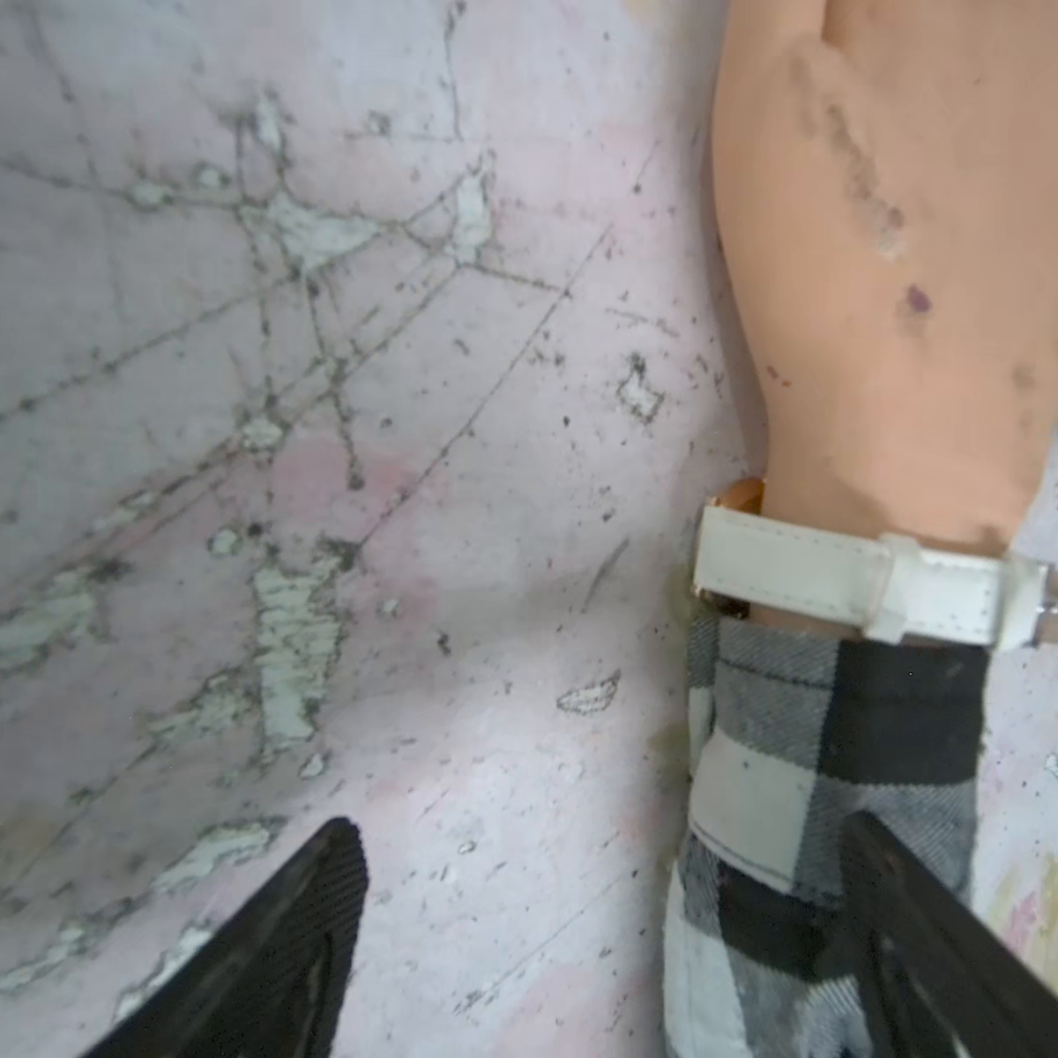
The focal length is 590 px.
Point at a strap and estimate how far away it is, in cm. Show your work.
Pixel: (886, 585)
Edge pixels: (697, 555), (1041, 613)
Size in pixels = sqrt((1041 - 697)**2 + (613 - 555)**2) = 349 px
Physical size ~ 6.2 cm
Distance from the camera = focal length * physical size / size in pixels = 590 * 6.2 / 349 = 10.5 cm
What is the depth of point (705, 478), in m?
0.138
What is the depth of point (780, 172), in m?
0.100
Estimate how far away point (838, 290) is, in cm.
10.3
